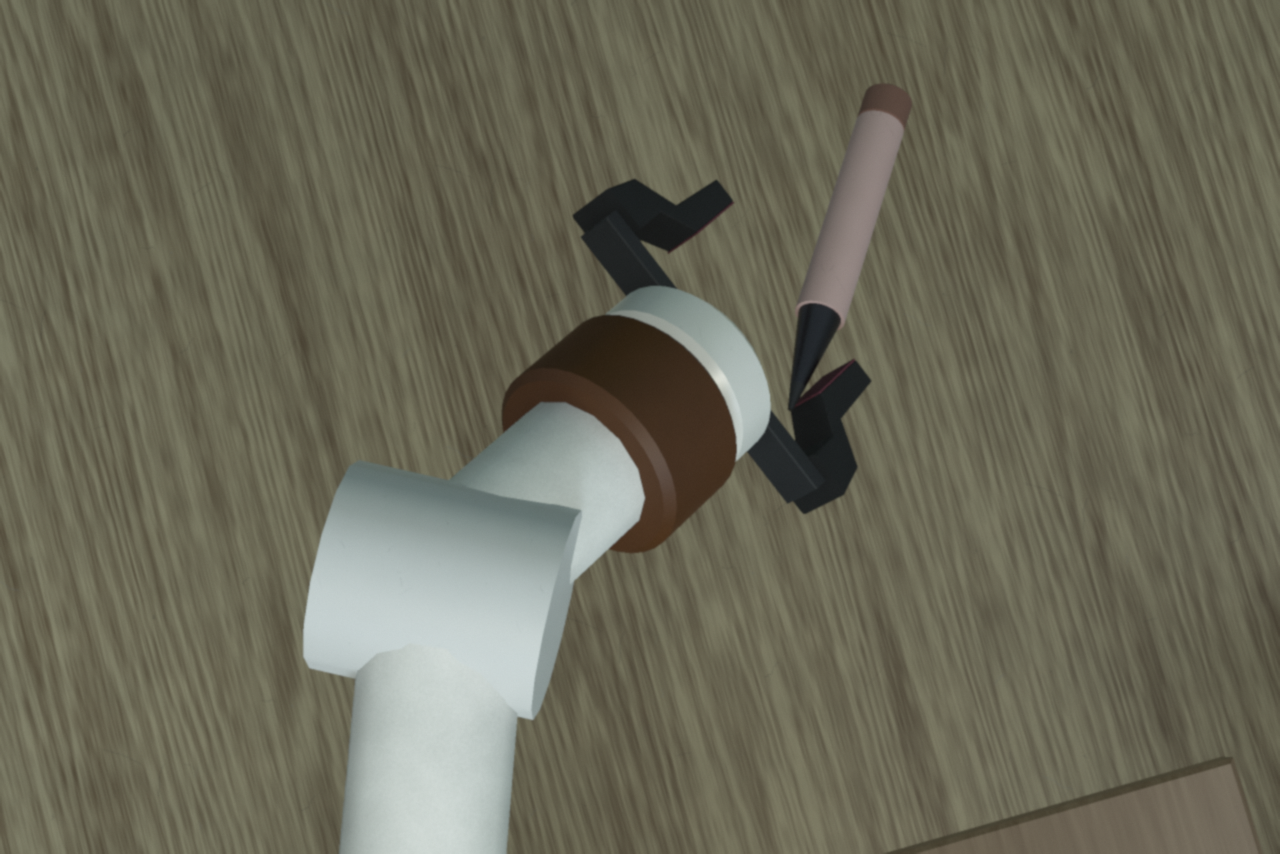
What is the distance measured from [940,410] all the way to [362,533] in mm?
1008

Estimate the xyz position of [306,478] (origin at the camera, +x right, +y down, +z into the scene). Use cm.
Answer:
(-22.5, 3.5, 177.6)

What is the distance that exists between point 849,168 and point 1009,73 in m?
0.850

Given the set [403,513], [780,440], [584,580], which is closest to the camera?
[403,513]

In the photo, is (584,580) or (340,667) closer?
(340,667)

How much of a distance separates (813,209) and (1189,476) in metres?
0.308

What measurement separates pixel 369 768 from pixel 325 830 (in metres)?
0.980

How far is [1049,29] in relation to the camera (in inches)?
70.31

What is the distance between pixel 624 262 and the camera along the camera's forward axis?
2.946 feet

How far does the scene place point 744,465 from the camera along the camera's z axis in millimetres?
1762

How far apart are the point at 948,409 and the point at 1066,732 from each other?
0.227m

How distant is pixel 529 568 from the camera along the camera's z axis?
2.594 feet

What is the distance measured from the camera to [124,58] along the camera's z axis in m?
1.817

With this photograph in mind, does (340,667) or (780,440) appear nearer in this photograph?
(340,667)

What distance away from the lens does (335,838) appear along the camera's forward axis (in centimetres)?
174.7

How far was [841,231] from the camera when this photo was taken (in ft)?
3.110

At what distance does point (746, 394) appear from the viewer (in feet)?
2.860

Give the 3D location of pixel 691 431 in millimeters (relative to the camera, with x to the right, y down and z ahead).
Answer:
(17, 1, 849)

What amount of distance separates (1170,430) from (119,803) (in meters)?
0.744

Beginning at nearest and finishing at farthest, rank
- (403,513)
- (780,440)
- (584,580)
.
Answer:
(403,513)
(780,440)
(584,580)

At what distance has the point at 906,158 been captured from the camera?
1781 mm

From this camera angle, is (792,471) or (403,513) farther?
(792,471)

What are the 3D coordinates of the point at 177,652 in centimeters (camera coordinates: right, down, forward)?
(-31.1, 15.2, 176.7)
